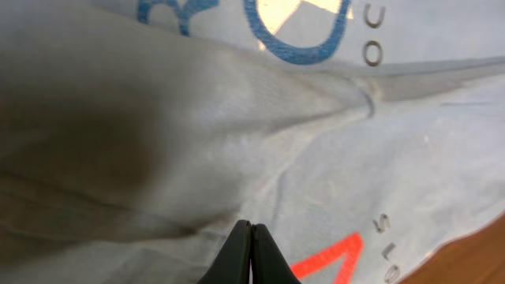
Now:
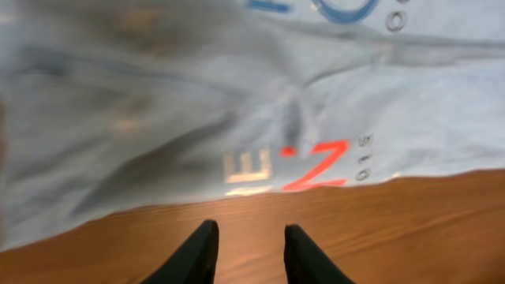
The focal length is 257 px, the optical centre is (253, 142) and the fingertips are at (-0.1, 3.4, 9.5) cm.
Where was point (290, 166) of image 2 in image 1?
out of view
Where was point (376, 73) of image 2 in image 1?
[372, 122]
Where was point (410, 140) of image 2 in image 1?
[428, 202]
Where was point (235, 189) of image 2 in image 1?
out of view
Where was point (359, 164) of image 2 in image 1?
[386, 260]
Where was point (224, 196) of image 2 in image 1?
out of view
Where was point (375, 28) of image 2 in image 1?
[354, 64]
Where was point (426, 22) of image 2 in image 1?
[403, 48]
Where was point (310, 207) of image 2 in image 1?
out of view
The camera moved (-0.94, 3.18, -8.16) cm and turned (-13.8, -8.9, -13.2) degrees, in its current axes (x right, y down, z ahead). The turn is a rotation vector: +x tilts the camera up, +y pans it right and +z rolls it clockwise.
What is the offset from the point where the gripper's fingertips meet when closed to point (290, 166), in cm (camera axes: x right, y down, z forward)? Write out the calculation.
Same point in image 1: out of view, so can't triangulate
Depth ≈ 21.7 cm
Right of the camera = (x - centre x) * depth / focal length = (290 - 253) * 21.7 / 257 = 3.1 cm
Down from the camera = (y - centre y) * depth / focal length = (166 - 142) * 21.7 / 257 = 2.0 cm
Offset = (right, down, depth) - fingertips = (3.1, 2.0, 21.7) - (-0.1, 3.4, 9.5) = (3.2, -1.4, 12.2) cm
Between the fingers? no
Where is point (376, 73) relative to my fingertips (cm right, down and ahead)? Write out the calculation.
Same point in image 1: (372, 122)
Lens distortion: small
Without the rotation = (372, 122) rotated by (13.8, 8.9, 13.2) degrees = (440, 90)
Shift in x = 440 - 376 = 64 px
Pixels from centre = 440 - 253 = 187 px
Depth = (focal length * move right - pixels from centre * move ahead) / shift = (257 * (-0.94) - 187 * (-8.16)) / 64 = (-241.58 - (-1525.92)) / 64 = 1284.34 / 64 = 20.1 cm
Right of the camera ≈ 9.8 cm
Down from the camera ≈ -5.5 cm
Offset = (right, down, depth) - fingertips = (9.8, -5.5, 20.1) - (-0.1, 3.4, 9.5) = (9.9, -8.9, 10.6) cm
Between the fingers? no
